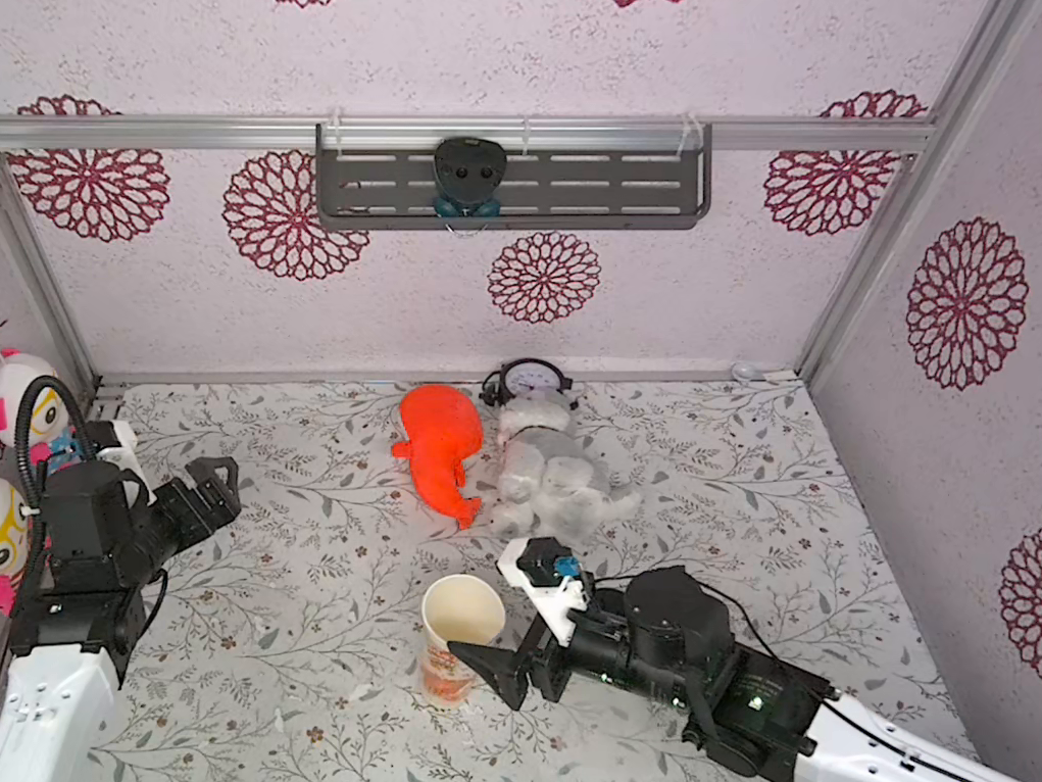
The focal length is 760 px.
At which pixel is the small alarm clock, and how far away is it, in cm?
(516, 376), 121.6 cm
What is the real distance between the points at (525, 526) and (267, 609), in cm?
35.6
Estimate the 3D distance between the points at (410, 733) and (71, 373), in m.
0.800
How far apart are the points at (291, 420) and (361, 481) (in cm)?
16.5
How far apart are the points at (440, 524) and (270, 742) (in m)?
0.359
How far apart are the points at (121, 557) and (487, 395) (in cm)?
69.6
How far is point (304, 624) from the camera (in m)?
0.962
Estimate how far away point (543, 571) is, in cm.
58.3
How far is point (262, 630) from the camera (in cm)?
95.8
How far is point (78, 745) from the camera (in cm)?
50.3
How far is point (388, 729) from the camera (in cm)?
88.0
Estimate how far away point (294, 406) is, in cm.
120.3
